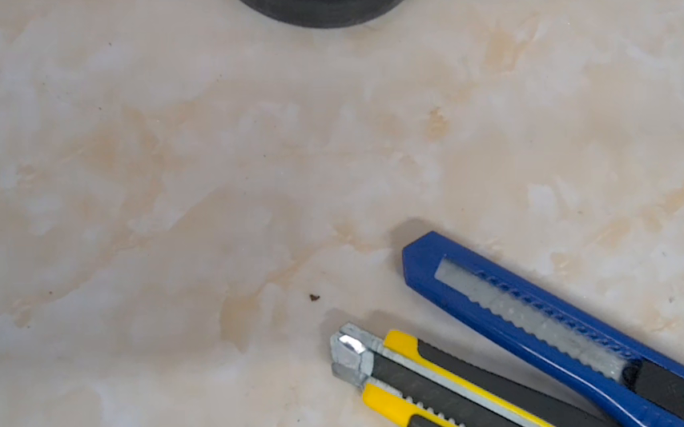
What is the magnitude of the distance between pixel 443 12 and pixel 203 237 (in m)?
0.142

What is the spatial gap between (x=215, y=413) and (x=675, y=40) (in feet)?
0.846

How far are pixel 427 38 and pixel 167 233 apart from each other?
0.137 metres

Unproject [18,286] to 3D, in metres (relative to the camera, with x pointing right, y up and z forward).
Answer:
(-0.118, -0.026, 0.199)

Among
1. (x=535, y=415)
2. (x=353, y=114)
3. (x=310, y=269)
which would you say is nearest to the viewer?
(x=535, y=415)

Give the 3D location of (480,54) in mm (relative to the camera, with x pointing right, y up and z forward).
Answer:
(62, 65, 246)

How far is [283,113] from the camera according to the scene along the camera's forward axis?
229 mm

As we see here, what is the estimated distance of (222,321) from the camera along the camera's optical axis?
0.202 metres

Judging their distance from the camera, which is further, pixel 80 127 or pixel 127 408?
pixel 80 127

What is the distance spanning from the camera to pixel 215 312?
20.2 cm

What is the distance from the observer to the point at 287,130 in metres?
0.227

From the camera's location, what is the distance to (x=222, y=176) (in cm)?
21.9

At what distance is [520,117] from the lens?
239 mm

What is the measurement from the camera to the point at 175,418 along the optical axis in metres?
0.190

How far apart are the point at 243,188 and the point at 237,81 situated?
4.4 centimetres

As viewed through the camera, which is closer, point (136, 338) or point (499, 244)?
point (136, 338)

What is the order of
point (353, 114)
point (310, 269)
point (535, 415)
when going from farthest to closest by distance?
1. point (353, 114)
2. point (310, 269)
3. point (535, 415)

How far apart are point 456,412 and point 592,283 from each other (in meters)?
0.081

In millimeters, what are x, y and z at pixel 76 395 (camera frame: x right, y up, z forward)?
(-94, -61, 189)

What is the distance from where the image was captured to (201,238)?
0.210 meters

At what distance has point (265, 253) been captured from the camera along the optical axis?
21.1 cm

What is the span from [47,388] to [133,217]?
6.5cm
